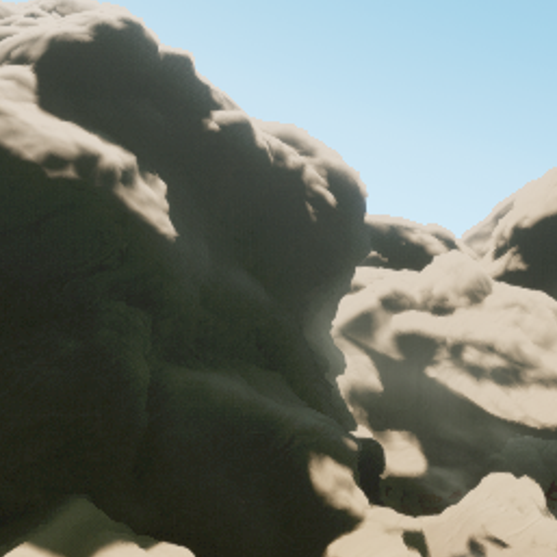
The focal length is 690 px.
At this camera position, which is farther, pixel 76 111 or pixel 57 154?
pixel 76 111

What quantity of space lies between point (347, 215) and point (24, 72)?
28.8 m

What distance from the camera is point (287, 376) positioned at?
57.8 metres

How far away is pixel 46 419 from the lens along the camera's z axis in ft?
122

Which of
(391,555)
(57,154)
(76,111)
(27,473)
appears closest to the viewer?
(27,473)

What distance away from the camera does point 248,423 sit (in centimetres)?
4659

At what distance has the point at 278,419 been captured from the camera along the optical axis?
47.9m

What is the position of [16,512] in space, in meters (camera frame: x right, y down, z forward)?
(-11.30, 10.68, 34.93)

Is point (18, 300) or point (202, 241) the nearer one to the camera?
point (18, 300)

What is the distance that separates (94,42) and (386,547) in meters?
39.0

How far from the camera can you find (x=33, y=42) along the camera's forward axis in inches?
2019

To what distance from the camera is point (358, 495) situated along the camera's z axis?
44678 millimetres

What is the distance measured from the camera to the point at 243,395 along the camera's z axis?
156ft

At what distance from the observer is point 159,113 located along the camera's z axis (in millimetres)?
55781

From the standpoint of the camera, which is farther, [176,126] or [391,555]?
[176,126]

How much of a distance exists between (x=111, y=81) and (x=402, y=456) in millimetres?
47776

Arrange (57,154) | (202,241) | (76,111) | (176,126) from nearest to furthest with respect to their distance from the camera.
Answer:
(57,154) → (76,111) → (202,241) → (176,126)

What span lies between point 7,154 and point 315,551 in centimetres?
2824

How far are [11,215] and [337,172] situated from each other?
34.1 metres

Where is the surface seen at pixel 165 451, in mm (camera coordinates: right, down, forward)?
(-5859, 9855, 41554)

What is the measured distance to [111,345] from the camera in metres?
41.3

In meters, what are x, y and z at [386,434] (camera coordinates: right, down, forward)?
(12.81, 18.08, 78.87)

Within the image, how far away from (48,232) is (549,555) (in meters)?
44.3
